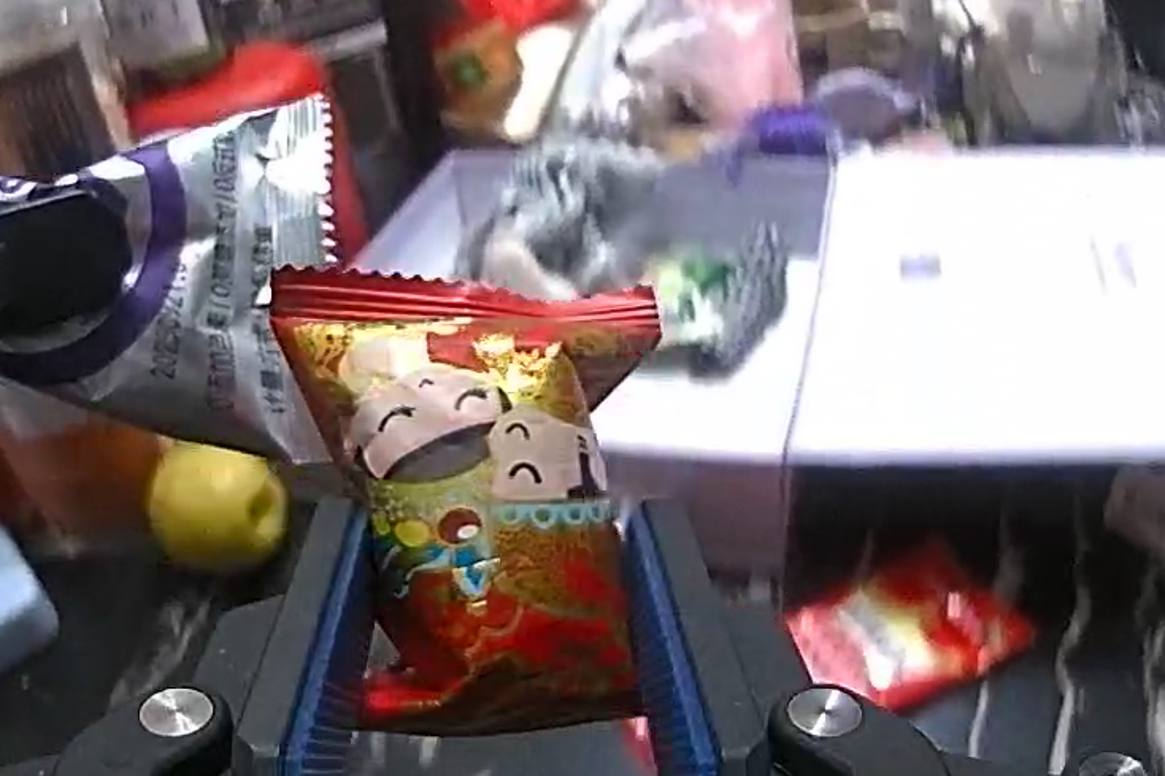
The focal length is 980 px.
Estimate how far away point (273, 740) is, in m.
0.075
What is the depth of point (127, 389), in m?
0.152
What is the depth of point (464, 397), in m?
0.115
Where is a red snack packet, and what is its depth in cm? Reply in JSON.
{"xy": [454, 403], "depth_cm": 11.4}
